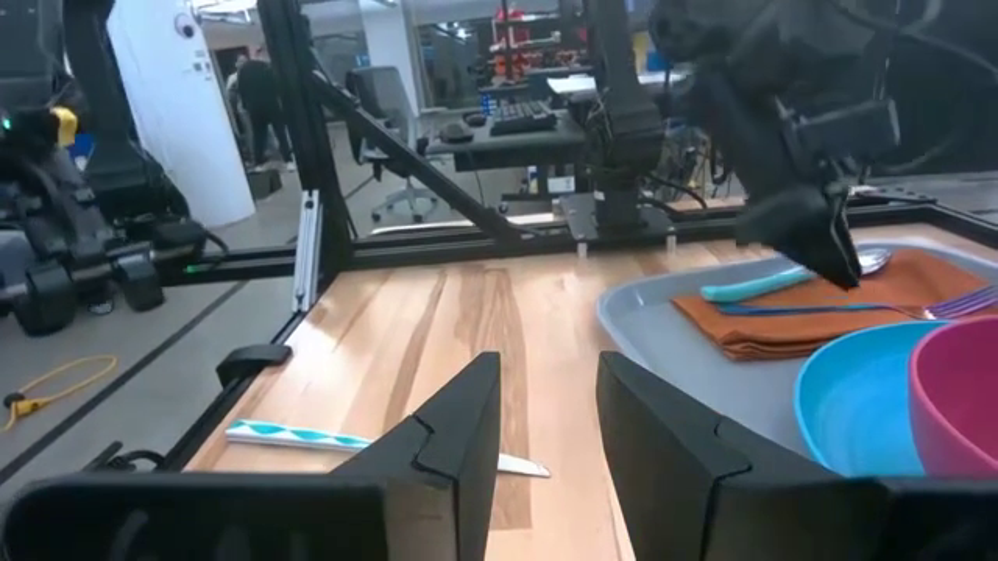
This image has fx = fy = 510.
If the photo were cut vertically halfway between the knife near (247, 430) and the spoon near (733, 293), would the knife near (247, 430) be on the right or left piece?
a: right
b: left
b
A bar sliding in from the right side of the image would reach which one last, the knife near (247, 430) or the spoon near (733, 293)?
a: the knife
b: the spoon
a
